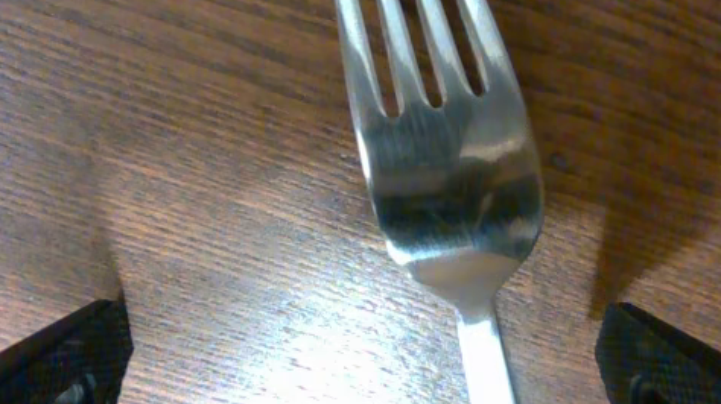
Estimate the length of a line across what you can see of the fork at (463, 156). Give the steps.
Physical size: about 2.6 cm
Edges: (367, 182), (533, 138)
Size in the image = sqrt((533 - 367)^2 + (182 - 138)^2) = 172 px
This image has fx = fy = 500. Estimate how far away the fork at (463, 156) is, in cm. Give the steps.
Depth = focal length * physical size / size in the image = 500 * 2.6 / 172 = 7.6 cm
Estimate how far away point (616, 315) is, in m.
0.089
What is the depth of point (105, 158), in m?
0.089
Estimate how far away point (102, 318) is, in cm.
8.6
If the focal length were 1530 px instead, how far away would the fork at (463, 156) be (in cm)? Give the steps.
Depth = focal length * physical size / size in the image = 1530 * 2.6 / 172 = 23.1 cm
